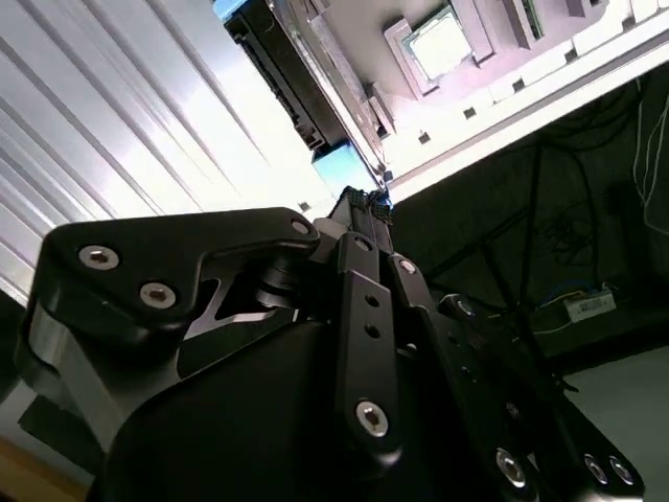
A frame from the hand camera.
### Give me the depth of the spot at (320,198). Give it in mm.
370 mm.

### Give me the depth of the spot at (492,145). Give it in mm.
339 mm.

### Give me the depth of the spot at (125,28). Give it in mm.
301 mm.

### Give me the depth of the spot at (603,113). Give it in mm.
1095 mm.

